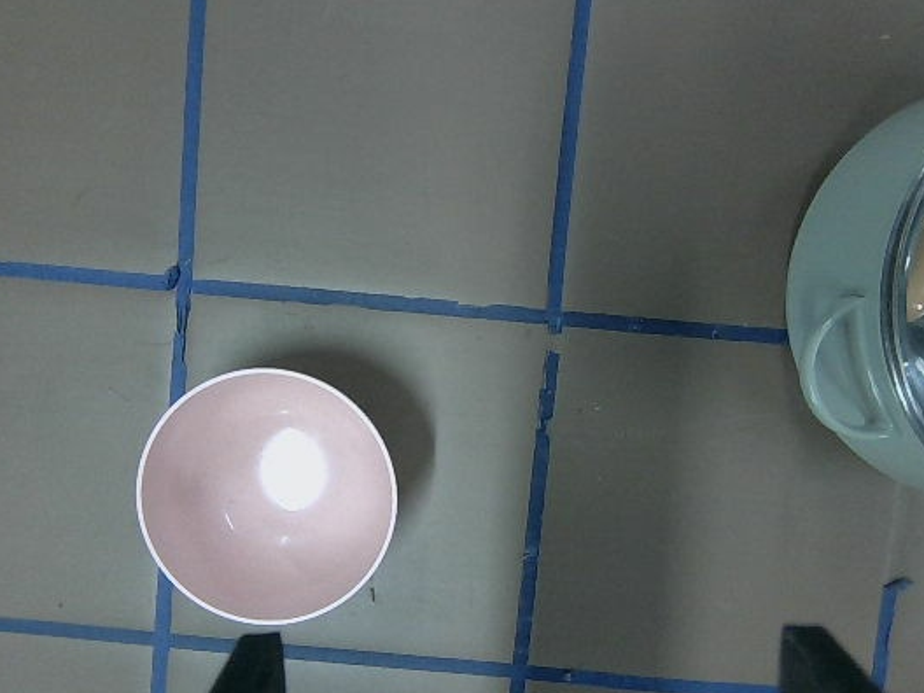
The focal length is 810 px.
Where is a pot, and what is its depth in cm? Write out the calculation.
Pixel: (826, 272)
Opposite edges: (902, 111), (902, 482)
Apparent size = 482 - 111 = 371 px
True size: about 20.6 cm
Depth = focal length * true size / apparent size = 810 * 20.6 / 371 = 45.0 cm
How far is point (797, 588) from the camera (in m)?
0.535
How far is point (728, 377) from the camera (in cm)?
52.4
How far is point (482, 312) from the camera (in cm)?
52.2
